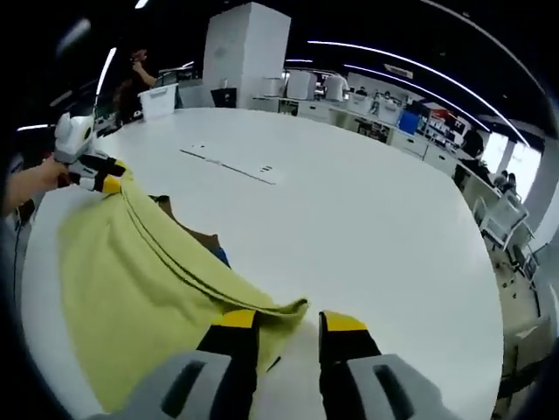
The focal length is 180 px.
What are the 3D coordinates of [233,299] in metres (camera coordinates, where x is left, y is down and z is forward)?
(0.038, 0.054, 0.122)

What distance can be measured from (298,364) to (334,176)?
296 millimetres

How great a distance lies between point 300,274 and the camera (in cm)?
16.3

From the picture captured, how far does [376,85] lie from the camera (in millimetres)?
4097

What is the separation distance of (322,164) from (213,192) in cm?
22.1

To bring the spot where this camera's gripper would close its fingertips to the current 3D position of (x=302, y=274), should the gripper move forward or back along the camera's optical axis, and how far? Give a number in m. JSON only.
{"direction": "forward", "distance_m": 0.035}

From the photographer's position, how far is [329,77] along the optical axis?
2990 millimetres

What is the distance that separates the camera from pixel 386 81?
3860mm

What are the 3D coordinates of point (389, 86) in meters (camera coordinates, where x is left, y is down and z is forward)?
(-3.239, -4.382, 3.906)

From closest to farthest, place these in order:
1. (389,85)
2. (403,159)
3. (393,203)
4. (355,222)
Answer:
(355,222) → (393,203) → (403,159) → (389,85)

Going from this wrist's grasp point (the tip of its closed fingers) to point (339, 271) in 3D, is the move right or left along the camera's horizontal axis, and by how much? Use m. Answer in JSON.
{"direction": "right", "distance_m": 0.039}

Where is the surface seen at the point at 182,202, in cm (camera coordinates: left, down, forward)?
(14.2, -3.0, 22.3)

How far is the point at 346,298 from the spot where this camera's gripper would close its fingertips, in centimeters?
4.6

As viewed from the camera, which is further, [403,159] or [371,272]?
[403,159]

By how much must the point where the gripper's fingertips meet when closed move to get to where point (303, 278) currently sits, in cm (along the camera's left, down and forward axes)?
(-0.4, -0.7, 3.2)

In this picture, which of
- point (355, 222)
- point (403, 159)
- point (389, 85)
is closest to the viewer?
point (355, 222)

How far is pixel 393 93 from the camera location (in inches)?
156.52

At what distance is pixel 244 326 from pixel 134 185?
30.1 cm

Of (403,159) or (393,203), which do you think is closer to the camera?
(393,203)

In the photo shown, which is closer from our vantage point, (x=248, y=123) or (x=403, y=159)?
(x=403, y=159)

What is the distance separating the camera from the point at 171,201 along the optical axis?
222 mm

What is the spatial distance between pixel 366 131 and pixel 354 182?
4.12 m

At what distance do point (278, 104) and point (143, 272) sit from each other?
10.630 ft

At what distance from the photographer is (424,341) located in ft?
0.36

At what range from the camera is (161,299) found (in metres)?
0.12

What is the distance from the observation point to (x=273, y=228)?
203 millimetres

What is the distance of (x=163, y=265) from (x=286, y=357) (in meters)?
0.13
